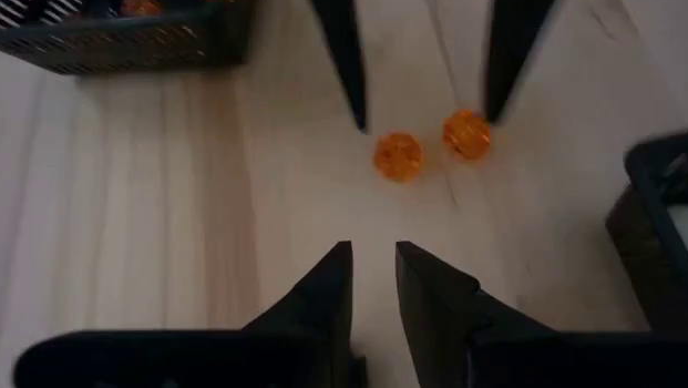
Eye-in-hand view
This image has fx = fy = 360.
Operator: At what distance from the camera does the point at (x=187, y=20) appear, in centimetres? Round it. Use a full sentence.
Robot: The point at (x=187, y=20) appears at a camera distance of 17 centimetres.
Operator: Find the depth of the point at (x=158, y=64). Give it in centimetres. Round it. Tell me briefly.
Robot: The point at (x=158, y=64) is at a depth of 22 centimetres.
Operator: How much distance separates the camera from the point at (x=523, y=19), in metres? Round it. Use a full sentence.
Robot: In this image, the depth of the point at (x=523, y=19) is roughly 0.11 metres.
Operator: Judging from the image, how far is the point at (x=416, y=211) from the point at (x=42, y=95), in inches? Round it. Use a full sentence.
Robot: Measured in 3D, the distance from the point at (x=416, y=211) to the point at (x=42, y=95) is 10 inches.
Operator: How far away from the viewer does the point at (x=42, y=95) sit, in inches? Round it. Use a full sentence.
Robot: From the viewpoint of this photo, the point at (x=42, y=95) is 9 inches away.
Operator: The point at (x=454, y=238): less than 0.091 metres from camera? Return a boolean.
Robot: False
